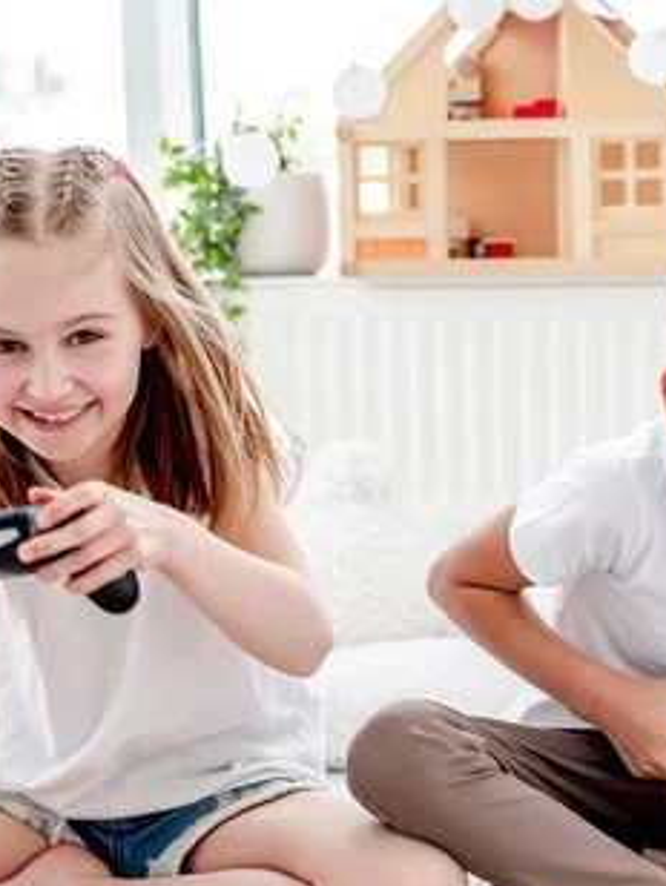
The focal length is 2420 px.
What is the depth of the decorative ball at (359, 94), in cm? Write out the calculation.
Edges: (359, 63), (359, 118)
Physical size: about 6.8 cm
Size in the image = 118 - 63 = 55 px
Distance = focal length * physical size / size in the image = 2420 * 6.8 / 55 = 299.2 cm
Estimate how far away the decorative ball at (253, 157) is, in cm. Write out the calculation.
Edges: (250, 130), (250, 191)
Physical size: about 7.6 cm
Size in the image = 191 - 130 = 61 px
Distance = focal length * physical size / size in the image = 2420 * 7.6 / 61 = 301.5 cm
